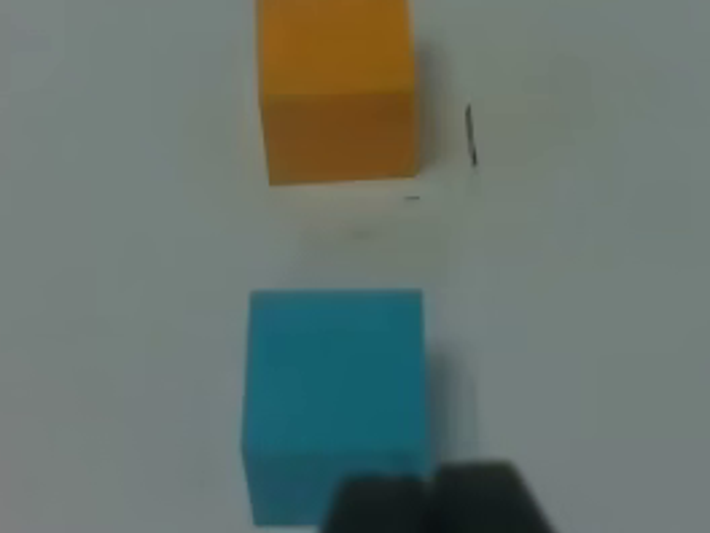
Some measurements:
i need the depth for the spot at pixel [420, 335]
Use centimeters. 36.8 cm
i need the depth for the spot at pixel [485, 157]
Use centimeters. 43.3 cm
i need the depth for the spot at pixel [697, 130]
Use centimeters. 43.5 cm
